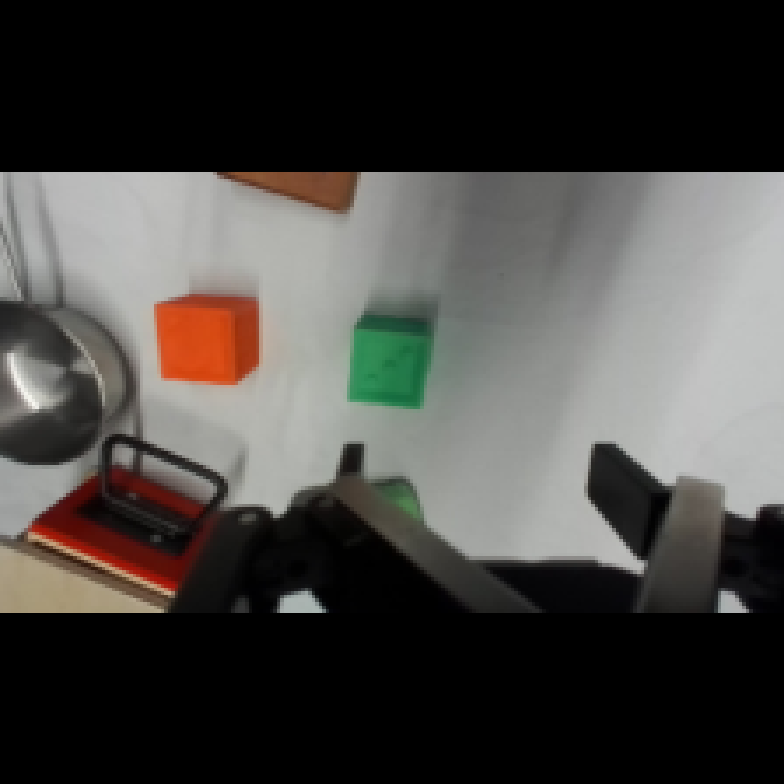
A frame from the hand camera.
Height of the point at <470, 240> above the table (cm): 0.0
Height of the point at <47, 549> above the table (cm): 9.0
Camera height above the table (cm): 33.9
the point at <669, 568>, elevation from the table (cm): 27.3
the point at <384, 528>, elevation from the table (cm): 26.2
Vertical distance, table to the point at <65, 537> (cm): 8.8
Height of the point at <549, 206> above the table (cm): 0.0
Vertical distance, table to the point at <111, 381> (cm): 3.1
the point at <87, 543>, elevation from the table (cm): 8.6
